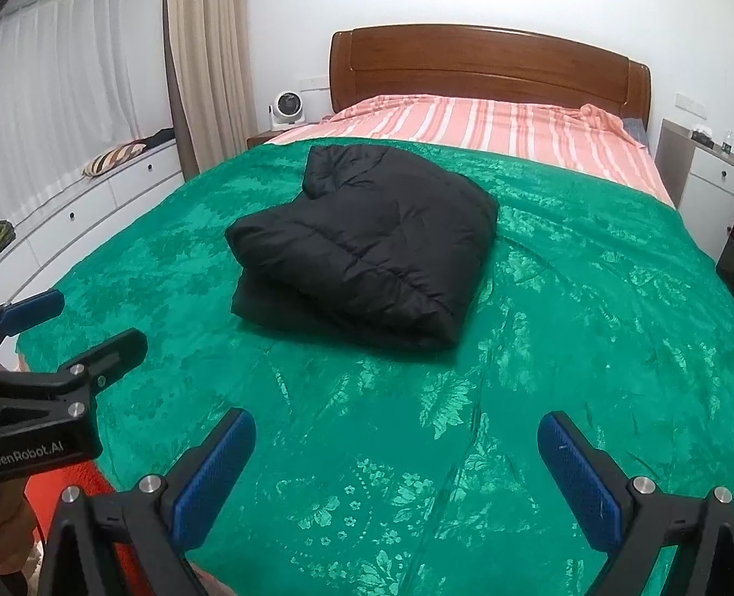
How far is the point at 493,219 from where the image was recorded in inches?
20.49

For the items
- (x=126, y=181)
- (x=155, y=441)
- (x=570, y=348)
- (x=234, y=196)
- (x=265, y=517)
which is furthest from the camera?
(x=126, y=181)

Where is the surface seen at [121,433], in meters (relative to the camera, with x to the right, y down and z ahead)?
(-0.296, 0.154, 0.292)

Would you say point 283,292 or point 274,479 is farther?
point 283,292

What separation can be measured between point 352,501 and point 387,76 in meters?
1.975

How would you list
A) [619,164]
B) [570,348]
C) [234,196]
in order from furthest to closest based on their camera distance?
[619,164] → [234,196] → [570,348]

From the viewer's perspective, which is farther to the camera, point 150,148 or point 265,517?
point 150,148

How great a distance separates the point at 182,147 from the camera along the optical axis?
1680mm

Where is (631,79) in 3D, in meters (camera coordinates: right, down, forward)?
(1.371, -1.217, 1.066)

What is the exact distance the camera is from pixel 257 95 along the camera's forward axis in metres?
1.992

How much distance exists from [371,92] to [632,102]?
4.906ft

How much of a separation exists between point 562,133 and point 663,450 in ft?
4.949

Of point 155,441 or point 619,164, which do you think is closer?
point 155,441

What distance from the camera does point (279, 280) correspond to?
0.346m

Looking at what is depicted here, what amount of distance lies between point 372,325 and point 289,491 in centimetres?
18.7

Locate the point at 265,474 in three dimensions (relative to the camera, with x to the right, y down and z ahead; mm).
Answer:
(-94, 155, 257)

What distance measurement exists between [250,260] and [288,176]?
62.8 centimetres

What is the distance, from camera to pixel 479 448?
258 mm

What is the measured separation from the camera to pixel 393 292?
1.109 ft

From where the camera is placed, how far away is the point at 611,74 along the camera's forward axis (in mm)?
1106

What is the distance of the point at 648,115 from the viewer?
1.130 metres

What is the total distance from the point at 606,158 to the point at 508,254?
1.148 m

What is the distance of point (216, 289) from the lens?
488mm
